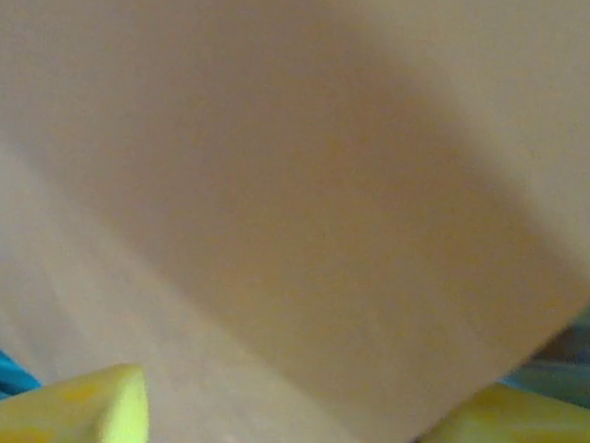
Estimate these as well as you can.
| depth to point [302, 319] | 0.09 meters |
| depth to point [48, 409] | 0.08 meters |
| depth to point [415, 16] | 0.06 meters |
